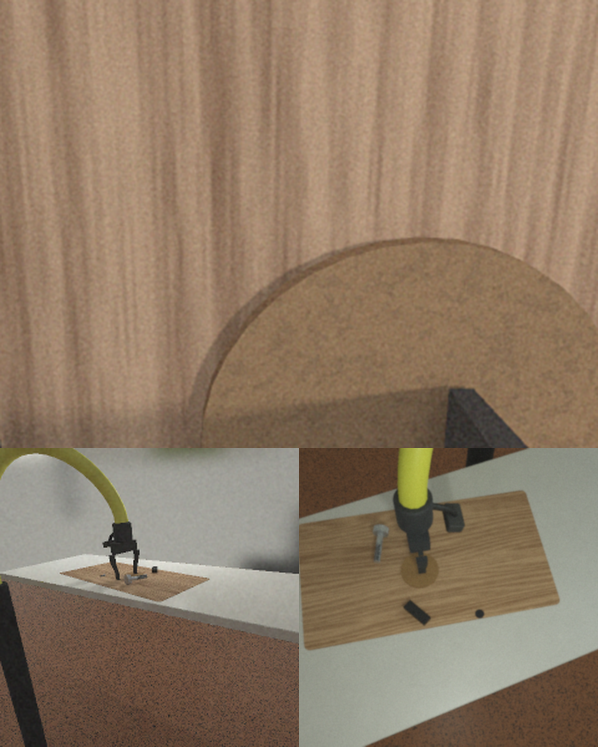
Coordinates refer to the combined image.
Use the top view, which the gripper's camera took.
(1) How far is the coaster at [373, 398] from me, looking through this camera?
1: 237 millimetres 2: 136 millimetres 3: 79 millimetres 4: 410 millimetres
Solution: 2: 136 millimetres
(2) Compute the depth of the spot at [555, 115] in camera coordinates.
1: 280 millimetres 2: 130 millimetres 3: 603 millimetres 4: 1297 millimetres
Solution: 2: 130 millimetres
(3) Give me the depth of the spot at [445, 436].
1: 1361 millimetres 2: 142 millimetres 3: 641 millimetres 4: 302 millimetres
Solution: 2: 142 millimetres
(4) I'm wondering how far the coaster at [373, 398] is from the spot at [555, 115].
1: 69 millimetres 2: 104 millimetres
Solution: 1: 69 millimetres
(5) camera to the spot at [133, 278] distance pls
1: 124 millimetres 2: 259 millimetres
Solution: 1: 124 millimetres
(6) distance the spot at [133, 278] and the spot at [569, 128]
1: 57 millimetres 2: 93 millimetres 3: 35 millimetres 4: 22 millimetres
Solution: 2: 93 millimetres
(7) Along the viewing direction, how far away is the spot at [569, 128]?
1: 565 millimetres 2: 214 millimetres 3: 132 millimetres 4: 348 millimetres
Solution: 3: 132 millimetres
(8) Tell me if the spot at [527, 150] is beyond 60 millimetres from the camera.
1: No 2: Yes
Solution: 2: Yes
